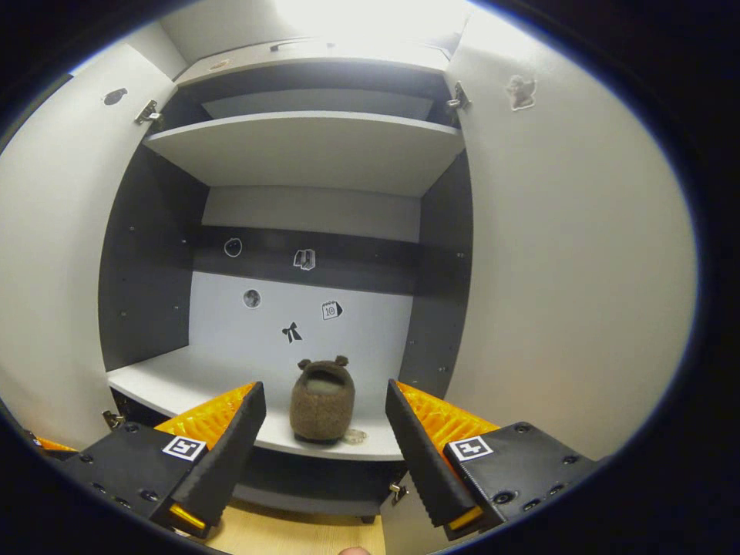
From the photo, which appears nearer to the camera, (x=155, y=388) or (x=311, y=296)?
(x=155, y=388)

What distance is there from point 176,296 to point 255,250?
21.3 cm

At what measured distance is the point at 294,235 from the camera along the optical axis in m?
0.49

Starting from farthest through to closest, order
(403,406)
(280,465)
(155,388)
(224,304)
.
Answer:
(224,304)
(280,465)
(155,388)
(403,406)

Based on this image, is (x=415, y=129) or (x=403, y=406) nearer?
(x=403, y=406)

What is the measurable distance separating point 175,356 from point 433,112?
765 millimetres

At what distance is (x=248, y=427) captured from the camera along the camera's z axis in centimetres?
9.1

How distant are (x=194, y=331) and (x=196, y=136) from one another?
474 mm

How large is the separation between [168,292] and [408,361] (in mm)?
513

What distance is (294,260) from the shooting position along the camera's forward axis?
49.0 cm

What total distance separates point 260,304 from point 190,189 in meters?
0.34

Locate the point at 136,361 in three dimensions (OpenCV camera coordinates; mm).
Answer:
(-412, 176, 268)

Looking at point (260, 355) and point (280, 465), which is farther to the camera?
point (260, 355)

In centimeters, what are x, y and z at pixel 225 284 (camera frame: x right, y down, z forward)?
(-31.3, 1.5, 47.1)

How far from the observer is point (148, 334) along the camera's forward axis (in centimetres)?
30.8

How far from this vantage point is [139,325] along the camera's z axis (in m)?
0.28

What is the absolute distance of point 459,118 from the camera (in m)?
0.26

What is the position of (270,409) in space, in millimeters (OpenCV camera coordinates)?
(-136, 221, 290)

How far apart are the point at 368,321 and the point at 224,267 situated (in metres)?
0.34

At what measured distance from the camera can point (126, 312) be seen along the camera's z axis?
249mm

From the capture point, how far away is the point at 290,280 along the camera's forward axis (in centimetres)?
48.8

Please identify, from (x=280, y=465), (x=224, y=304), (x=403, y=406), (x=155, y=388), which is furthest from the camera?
(x=224, y=304)

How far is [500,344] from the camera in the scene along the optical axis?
0.18 metres
